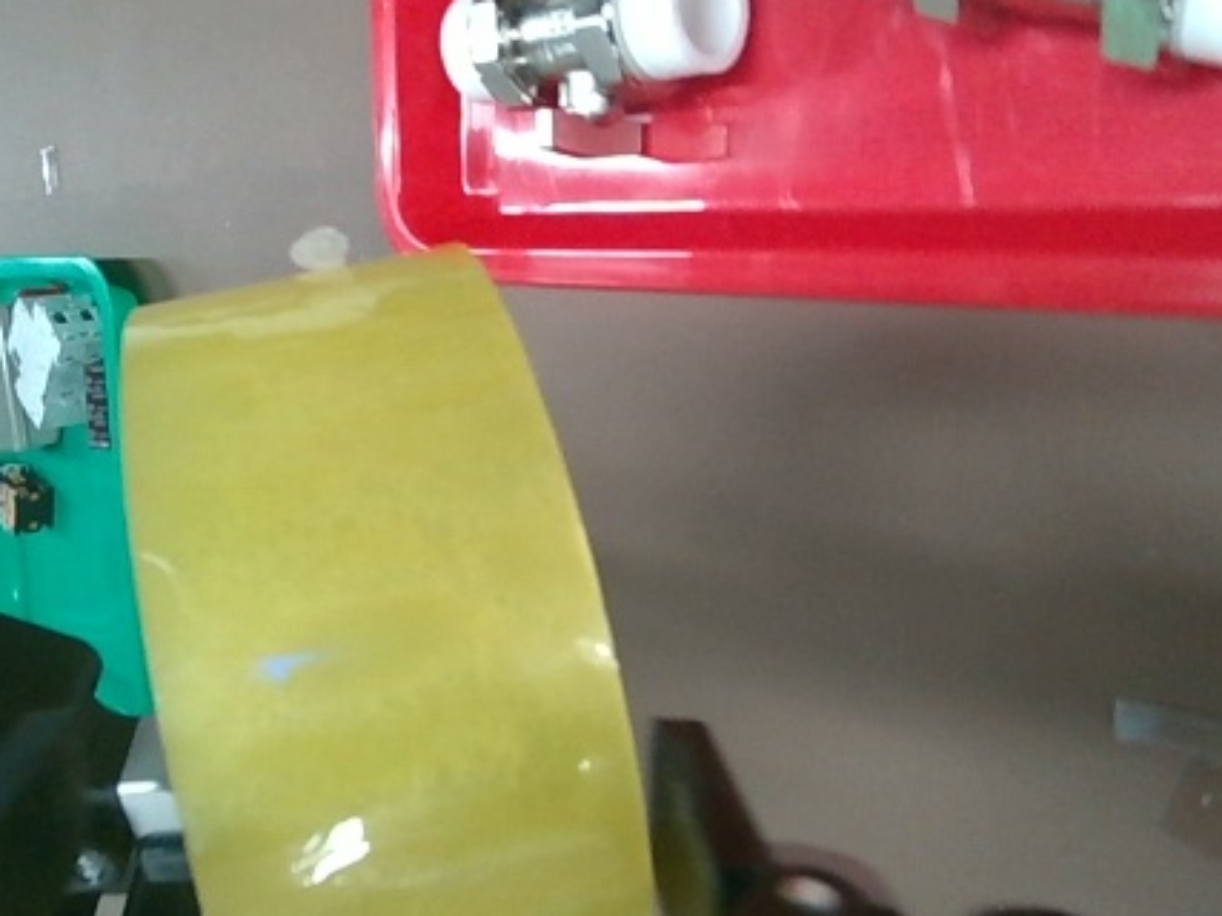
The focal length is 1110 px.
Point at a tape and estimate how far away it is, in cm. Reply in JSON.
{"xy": [393, 699], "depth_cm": 12.4}
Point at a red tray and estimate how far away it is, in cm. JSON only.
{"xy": [902, 156], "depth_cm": 31.9}
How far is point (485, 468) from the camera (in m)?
0.134
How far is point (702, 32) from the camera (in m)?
0.334
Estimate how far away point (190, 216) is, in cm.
61.7
